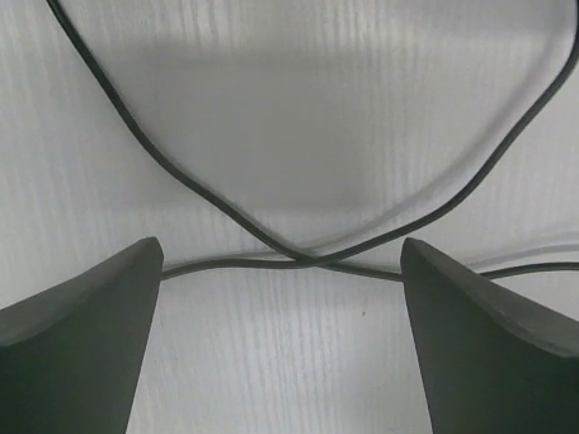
Is the point at (x=319, y=19) at a shallower depth than the point at (x=413, y=425)?
=> yep
Is the point at (x=114, y=38) at a shallower depth than the point at (x=316, y=407)?
=> yep
Is the point at (x=173, y=362) at a shallower depth than the point at (x=225, y=62)?
=> nope
So how far away from us is the point at (x=74, y=352) in this picture (metres)?
=> 0.091 meters
what is distance between the point at (x=316, y=407) and the point at (x=114, y=38)
Answer in metres.
=> 0.174 meters
